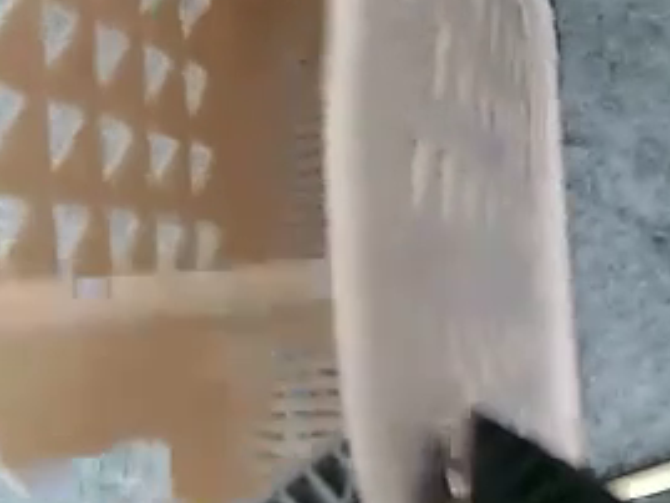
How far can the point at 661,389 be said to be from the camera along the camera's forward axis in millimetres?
248

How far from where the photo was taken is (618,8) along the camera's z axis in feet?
0.794

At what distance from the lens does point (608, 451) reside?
0.839ft

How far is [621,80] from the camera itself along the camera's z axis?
24.3 centimetres
